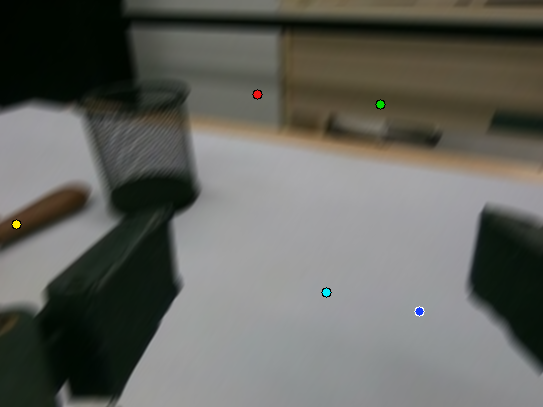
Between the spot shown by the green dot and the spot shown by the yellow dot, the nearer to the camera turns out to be the spot shown by the yellow dot.
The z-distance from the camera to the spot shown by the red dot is one hundred fifty-seven centimetres.
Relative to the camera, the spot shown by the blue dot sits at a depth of twenty-three centimetres.
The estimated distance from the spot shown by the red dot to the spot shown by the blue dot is one hundred forty-five centimetres.
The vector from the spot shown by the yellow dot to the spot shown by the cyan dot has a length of twenty-five centimetres.
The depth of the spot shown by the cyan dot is twenty-four centimetres.
